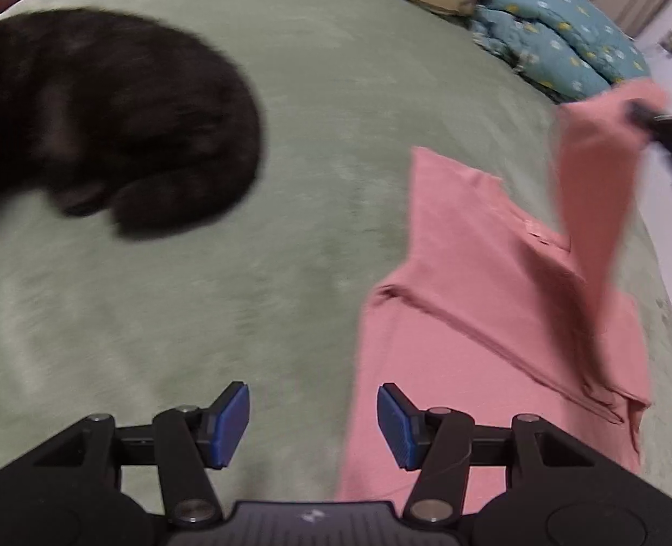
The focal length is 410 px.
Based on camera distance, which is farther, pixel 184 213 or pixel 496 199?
pixel 496 199

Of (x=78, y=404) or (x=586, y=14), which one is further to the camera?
(x=586, y=14)

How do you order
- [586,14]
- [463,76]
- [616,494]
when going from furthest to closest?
1. [586,14]
2. [463,76]
3. [616,494]

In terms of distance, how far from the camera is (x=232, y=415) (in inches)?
4.38

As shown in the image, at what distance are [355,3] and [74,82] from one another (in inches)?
25.03

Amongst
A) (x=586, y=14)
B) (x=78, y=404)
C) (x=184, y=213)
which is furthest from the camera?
(x=586, y=14)

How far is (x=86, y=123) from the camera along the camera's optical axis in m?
0.224

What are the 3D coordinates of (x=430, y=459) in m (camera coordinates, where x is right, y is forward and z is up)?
(0.020, 0.077, -0.039)

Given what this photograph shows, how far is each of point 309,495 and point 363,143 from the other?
341 millimetres

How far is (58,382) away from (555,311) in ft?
1.551

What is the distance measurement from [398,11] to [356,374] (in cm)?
81.8

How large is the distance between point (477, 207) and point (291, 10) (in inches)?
16.40

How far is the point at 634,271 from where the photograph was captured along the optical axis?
2.143ft

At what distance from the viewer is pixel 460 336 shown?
13.07 inches

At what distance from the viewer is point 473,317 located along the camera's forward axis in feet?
1.132

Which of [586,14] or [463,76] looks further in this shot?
[586,14]

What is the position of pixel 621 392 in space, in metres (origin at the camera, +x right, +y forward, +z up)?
(0.362, 0.399, -0.144)

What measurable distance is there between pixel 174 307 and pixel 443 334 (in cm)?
21.1

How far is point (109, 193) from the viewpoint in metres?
0.255

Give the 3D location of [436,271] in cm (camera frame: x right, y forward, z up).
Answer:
(8.8, 34.9, 0.1)

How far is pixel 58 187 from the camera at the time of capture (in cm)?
24.1

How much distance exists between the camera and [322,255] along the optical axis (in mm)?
320

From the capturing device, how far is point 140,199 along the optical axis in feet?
0.804
